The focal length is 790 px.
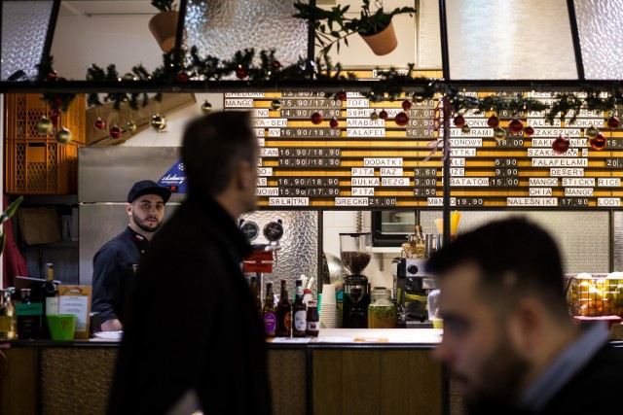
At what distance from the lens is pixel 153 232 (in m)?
5.42

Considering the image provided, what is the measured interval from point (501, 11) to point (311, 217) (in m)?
2.99

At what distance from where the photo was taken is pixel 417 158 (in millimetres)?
7043

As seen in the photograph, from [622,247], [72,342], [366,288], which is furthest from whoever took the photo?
[622,247]

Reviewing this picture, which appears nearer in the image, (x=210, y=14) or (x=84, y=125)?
(x=210, y=14)

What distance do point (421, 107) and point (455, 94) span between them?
2751 mm

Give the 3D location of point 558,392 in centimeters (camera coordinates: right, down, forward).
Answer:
(33, 25, 107)

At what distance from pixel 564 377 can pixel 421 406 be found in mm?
3303

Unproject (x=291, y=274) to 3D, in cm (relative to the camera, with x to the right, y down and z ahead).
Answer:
(-18, 59, 698)

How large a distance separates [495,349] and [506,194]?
20.1ft

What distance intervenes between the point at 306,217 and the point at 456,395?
9.86ft

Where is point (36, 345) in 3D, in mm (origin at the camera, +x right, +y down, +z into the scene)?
(-1469, 738, 4234)

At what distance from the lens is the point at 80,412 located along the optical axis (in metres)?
4.22

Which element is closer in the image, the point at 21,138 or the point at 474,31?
the point at 474,31

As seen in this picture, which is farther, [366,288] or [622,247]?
[622,247]

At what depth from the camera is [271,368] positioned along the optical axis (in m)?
4.21

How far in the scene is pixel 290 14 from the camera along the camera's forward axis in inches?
175

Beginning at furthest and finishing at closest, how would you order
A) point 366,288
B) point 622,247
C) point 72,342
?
point 622,247 > point 366,288 > point 72,342

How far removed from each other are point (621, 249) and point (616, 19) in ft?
10.2

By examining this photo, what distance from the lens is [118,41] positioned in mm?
7086

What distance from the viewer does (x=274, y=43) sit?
4367 mm

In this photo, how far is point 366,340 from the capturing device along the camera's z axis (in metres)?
4.37

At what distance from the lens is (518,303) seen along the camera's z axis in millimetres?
1120
